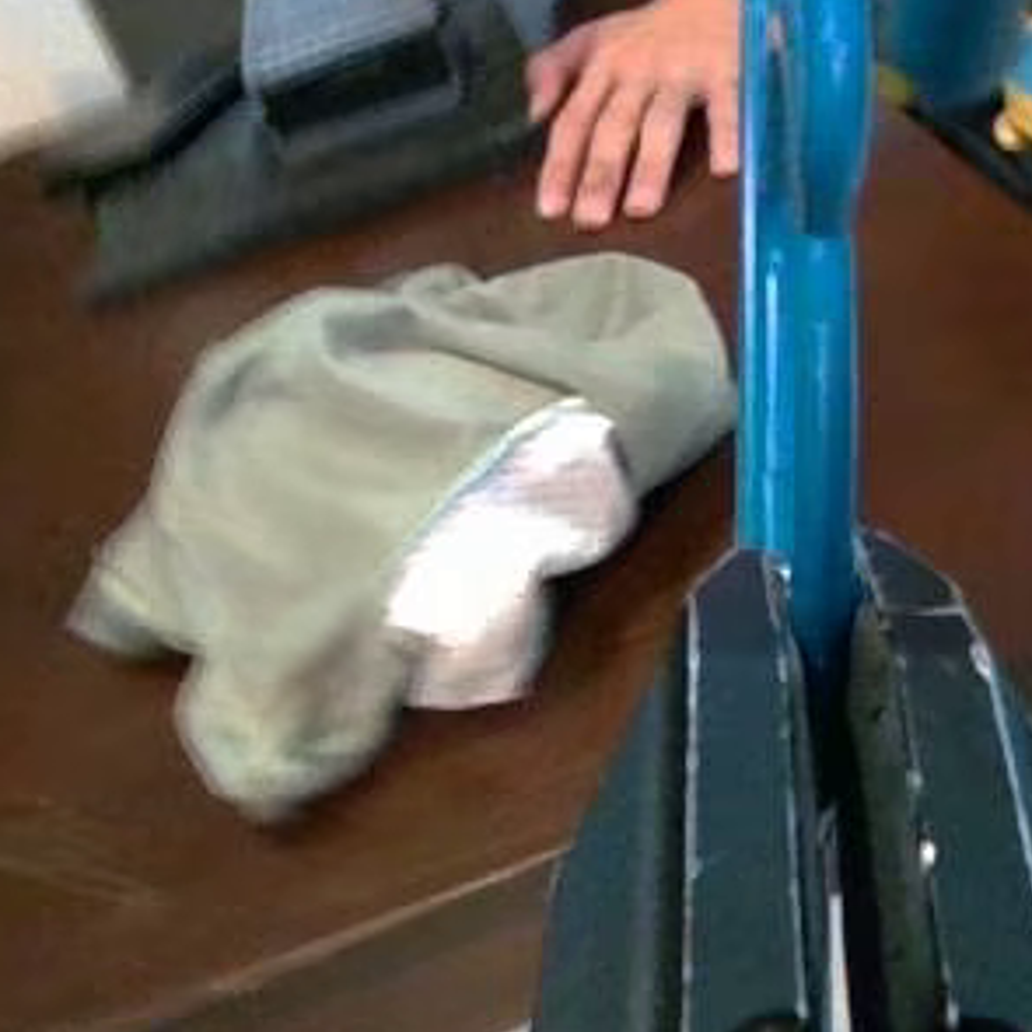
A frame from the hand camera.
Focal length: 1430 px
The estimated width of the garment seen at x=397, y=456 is 165 millimeters.
